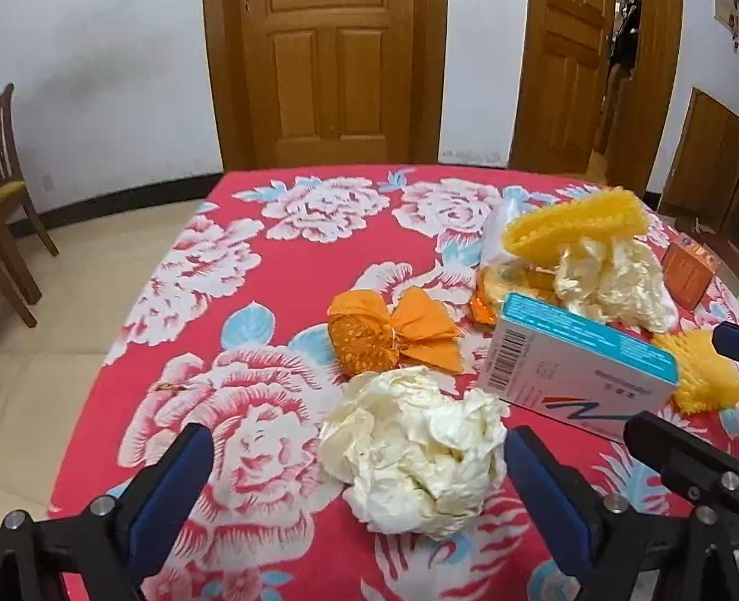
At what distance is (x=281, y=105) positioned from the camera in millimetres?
1533

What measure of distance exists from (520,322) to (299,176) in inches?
12.25

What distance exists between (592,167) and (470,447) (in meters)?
2.67

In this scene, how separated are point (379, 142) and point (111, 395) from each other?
1738 millimetres

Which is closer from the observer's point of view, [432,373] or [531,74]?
[432,373]

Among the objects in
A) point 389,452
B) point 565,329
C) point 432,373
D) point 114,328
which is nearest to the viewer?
point 389,452

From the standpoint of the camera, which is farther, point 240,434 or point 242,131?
point 242,131

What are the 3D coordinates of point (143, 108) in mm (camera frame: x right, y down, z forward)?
(-996, -880, 1246)

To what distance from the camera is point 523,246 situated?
7.08 inches

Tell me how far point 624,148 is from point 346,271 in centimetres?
232.4

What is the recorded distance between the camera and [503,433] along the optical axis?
4.29 inches

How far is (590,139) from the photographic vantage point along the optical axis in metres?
1.88

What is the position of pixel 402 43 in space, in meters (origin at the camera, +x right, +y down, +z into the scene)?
(0.152, -1.158, 1.349)

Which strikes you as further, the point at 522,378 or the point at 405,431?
the point at 522,378

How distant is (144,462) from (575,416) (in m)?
0.20

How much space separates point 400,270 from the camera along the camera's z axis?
0.24 metres

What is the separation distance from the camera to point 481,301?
19.8cm

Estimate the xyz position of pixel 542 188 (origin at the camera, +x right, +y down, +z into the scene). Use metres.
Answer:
(0.198, -0.130, 0.375)

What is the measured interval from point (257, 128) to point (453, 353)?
175.4 centimetres

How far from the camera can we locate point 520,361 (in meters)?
0.15

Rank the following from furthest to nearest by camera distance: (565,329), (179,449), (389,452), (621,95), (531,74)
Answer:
(621,95)
(531,74)
(565,329)
(389,452)
(179,449)

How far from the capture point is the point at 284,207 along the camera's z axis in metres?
0.32

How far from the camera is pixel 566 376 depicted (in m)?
0.14
